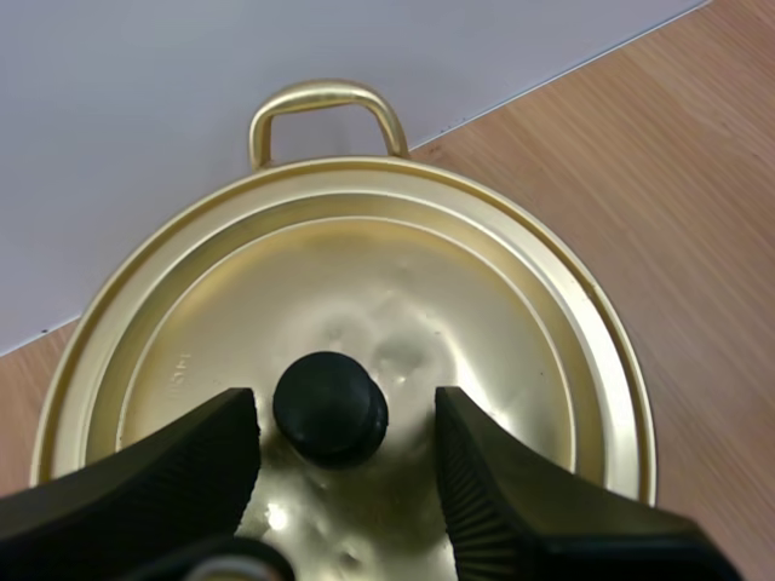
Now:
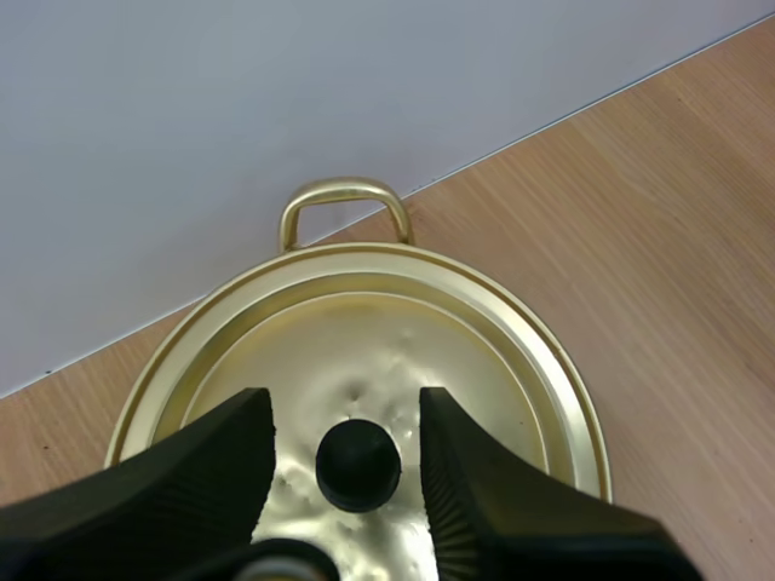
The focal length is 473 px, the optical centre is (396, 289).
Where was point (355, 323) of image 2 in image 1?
[343, 255]
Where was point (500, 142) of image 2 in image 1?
[537, 76]
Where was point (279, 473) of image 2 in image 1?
hidden
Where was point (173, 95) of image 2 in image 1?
out of view
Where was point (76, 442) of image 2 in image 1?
hidden
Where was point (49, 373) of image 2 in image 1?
[45, 332]
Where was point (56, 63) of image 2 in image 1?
out of view
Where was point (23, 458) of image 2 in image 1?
[15, 417]
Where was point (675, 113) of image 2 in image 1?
[756, 32]
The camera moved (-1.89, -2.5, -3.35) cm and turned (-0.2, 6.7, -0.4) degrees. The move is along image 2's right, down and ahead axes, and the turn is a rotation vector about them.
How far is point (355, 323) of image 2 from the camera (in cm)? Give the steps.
Same point in image 1: (343, 255)
Lens distortion: small
Without the rotation = (343, 255) rotated by (0.2, -6.7, 0.4) degrees = (286, 252)
Parallax in y = 252 - 323 = -71 px
Pixels from centre = 252 - 289 = -37 px
Depth = (focal length * move down - pixels from centre * move ahead) / parallax = (473 * (-2.5) - (-37) * (-3.35)) / (-71) = (-1182.5 - 123.95) / (-71) = -1306.45 / (-71) = 18.4 cm
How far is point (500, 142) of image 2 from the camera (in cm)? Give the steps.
Same point in image 1: (537, 76)
Lens distortion: small
Without the rotation = (537, 76) rotated by (0.2, -6.7, 0.4) degrees = (480, 81)
Parallax in y = 81 - 142 = -61 px
Pixels from centre = 81 - 289 = -208 px
Depth = (focal length * move down - pixels from centre * move ahead) / parallax = (473 * (-2.5) - (-208) * (-3.35)) / (-61) = (-1182.5 - 696.8) / (-61) = -1879.3 / (-61) = 30.8 cm
